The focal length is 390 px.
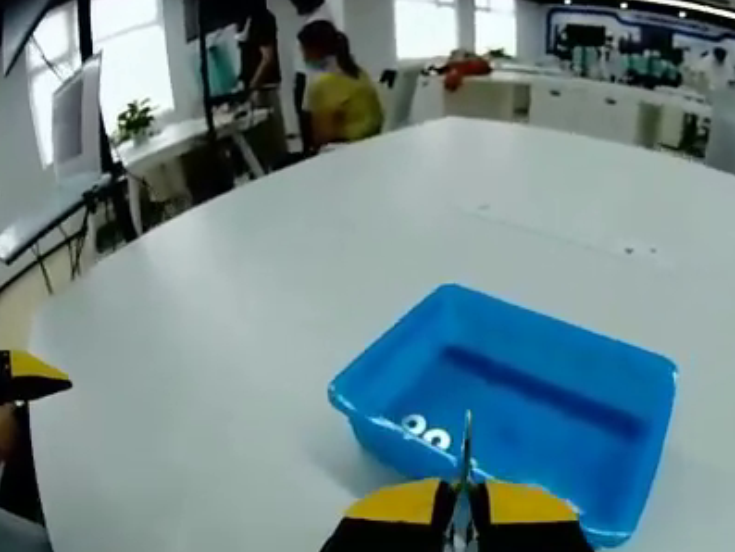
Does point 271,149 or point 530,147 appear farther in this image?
point 271,149

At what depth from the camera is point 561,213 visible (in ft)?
1.500

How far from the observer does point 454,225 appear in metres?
0.463

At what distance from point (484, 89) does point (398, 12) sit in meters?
2.691

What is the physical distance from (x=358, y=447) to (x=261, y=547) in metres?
0.089

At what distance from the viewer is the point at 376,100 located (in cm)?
180.6

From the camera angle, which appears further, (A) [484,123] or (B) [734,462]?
(A) [484,123]

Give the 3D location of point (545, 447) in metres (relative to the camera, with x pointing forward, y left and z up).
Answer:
(0.198, -0.101, -0.103)

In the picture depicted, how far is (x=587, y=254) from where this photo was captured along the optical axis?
1.211ft

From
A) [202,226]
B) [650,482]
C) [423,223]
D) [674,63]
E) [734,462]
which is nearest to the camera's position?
[650,482]

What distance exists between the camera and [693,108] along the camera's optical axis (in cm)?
166.7

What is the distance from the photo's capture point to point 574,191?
518mm

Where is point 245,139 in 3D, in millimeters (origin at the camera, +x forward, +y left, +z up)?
(2116, 741, 776)

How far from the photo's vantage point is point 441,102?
2.892 meters

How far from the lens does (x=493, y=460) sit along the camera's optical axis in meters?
0.200

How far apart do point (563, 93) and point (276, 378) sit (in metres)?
2.629

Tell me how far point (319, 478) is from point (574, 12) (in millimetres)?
6778

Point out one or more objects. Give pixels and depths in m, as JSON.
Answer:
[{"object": "shallow blue rectangular container", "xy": [584, 417], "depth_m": 0.207}, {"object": "white table", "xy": [234, 319], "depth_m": 0.367}]
